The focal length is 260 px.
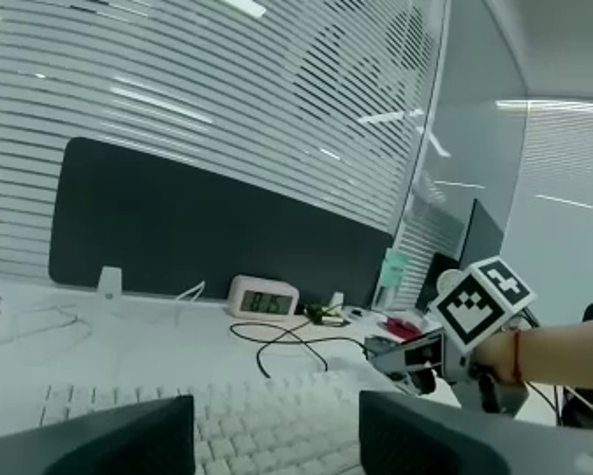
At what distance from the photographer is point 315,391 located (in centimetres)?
26.6

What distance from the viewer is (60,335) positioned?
25.1cm

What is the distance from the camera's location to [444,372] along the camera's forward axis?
24.4 centimetres

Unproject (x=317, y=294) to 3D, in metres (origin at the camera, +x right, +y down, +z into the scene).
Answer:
(0.054, 0.143, 0.652)

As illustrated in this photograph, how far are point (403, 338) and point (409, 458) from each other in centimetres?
67.0

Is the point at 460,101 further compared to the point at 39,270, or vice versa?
the point at 460,101

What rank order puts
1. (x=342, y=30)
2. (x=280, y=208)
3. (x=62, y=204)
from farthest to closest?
(x=342, y=30), (x=280, y=208), (x=62, y=204)

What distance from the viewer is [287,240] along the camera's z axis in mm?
570

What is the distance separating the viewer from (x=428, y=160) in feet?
2.919

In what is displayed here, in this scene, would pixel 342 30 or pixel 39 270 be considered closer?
pixel 39 270

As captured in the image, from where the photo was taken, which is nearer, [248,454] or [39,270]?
[248,454]

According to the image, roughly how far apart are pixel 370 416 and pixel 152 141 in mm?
515

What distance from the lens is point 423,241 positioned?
3.117 ft

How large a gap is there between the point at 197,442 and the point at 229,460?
2.8 centimetres

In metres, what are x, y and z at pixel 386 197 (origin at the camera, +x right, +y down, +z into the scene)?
(0.282, -0.128, 0.821)

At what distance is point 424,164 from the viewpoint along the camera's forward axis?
2.891 feet

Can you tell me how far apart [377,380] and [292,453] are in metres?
0.257

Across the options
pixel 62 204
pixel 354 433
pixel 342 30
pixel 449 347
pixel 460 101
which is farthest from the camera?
pixel 460 101

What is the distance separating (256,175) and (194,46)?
0.286m

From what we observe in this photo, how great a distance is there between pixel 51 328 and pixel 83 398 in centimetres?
17.9

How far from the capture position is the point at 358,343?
0.524m

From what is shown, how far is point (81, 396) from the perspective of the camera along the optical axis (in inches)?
6.07

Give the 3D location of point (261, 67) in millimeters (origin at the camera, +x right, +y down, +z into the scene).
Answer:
(-72, -366, 526)
